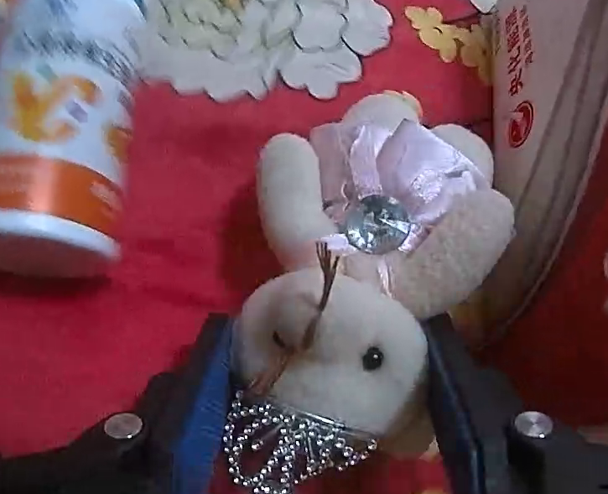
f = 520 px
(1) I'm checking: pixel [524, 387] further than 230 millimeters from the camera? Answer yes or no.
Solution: No.
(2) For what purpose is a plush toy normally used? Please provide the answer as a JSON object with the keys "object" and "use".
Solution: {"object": "plush toy", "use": "play, comfort or decoration"}
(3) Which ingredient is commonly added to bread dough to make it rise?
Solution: Yeast
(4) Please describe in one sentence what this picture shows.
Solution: A robotic or hand-held gripper is positioned around the head of a small cream-coloured plush toy wearing a beaded silver crown and a pink outfit, which lies on a red patterned cloth beside a white and orange bottle.
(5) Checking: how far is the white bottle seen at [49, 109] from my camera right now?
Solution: 121 millimeters.
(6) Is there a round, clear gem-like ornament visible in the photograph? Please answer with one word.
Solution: Yes
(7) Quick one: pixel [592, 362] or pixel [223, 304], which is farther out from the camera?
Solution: Pixel [223, 304].
